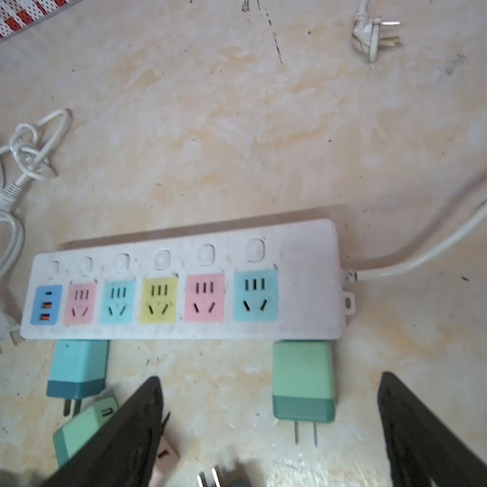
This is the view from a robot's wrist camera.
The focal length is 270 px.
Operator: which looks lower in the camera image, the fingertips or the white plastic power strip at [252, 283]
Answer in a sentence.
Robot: In the camera image, the fingertips appear lower than the white plastic power strip at [252, 283].
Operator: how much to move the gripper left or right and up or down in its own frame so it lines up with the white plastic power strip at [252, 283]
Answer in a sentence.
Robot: To line the gripper up with the white plastic power strip at [252, 283] in its own frame, it should move 0.011m to the left and 0.031m down.
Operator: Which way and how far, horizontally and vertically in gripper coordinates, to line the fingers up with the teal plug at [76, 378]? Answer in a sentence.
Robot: To line the gripper up with the teal plug at [76, 378] in its own frame, it should move 0.163m to the left and 0.115m down.
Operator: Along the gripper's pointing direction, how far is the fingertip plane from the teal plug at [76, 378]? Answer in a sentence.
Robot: Measured along the approach axis, the fingertips are short of the teal plug at [76, 378] by 0.095m.
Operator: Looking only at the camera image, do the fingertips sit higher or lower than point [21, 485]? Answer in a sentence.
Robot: In the camera image, the fingertips appear higher than point [21, 485].
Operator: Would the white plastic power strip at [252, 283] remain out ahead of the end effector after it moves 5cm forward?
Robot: yes
